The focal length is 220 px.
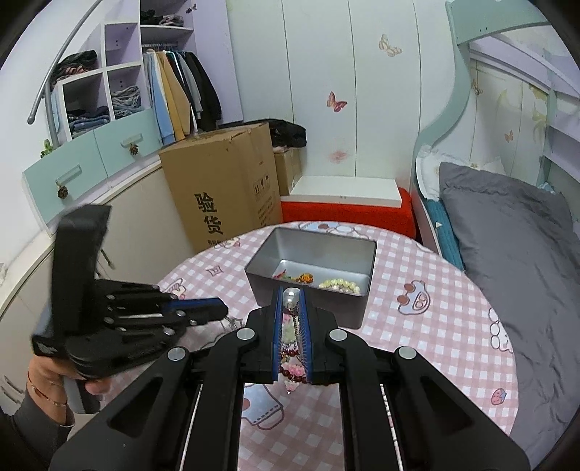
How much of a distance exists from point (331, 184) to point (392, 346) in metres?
1.199

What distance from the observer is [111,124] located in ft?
2.197

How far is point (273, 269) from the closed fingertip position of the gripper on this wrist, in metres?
0.205

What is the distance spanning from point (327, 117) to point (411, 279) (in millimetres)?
1221

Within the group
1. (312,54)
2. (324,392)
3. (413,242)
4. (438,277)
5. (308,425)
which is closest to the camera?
(308,425)

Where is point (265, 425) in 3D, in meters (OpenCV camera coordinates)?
(-0.024, 0.187, 0.163)

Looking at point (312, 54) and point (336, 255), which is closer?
point (336, 255)

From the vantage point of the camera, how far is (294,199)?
4.149 ft

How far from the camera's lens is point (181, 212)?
3.434 ft

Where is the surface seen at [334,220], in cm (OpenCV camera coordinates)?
(24.9, -8.6, 122.1)

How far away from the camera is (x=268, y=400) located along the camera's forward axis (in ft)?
0.612

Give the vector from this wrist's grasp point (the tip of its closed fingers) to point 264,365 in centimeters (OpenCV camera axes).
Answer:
(-0.9, 0.7, -6.2)

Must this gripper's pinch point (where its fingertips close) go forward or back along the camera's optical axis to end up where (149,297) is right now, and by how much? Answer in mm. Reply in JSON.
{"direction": "forward", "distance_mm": 40}

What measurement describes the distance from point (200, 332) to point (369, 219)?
3.544ft

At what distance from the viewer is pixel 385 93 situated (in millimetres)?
1021

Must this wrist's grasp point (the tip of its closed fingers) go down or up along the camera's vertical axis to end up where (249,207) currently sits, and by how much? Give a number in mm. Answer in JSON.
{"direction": "up", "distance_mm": 155}

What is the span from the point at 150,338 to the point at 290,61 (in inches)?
57.40

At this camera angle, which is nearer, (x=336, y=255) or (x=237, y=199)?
(x=336, y=255)

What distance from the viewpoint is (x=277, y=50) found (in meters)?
1.017

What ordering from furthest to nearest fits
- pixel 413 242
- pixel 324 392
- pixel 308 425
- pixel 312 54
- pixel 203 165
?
pixel 312 54 → pixel 203 165 → pixel 413 242 → pixel 324 392 → pixel 308 425

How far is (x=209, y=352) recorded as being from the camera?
0.067 meters

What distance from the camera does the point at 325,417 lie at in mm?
165

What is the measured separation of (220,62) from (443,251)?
5.267ft

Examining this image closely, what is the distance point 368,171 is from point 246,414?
1.437 meters

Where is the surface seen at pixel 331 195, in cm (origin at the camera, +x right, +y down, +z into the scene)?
(23.3, -22.2, 120.4)

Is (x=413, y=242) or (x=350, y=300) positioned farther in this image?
(x=413, y=242)

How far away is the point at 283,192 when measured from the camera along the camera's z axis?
4.124 feet
